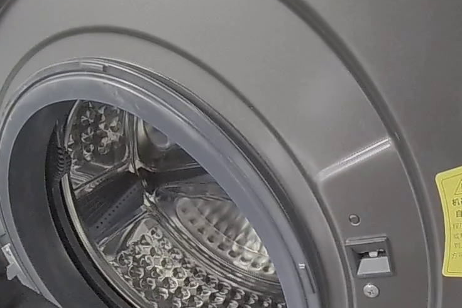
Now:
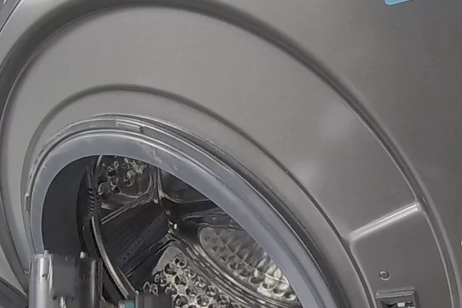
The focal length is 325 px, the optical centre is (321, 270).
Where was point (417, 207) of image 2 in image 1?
[389, 142]
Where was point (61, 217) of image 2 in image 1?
[29, 175]
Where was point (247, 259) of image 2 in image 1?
[226, 232]
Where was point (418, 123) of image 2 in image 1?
[389, 50]
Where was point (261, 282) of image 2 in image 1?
[239, 255]
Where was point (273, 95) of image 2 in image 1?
[241, 26]
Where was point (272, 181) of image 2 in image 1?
[238, 119]
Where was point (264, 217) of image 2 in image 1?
[230, 158]
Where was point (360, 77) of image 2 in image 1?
[329, 2]
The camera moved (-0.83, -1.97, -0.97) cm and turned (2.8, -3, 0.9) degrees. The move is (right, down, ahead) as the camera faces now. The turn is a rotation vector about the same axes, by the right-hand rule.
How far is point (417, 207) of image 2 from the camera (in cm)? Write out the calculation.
Match in image 1: (389, 142)
Lens distortion: too large to triangulate
Estimated depth: about 13.9 cm
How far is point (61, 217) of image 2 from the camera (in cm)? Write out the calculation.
Match in image 1: (29, 175)
Lens distortion: too large to triangulate
Estimated depth: about 25.7 cm
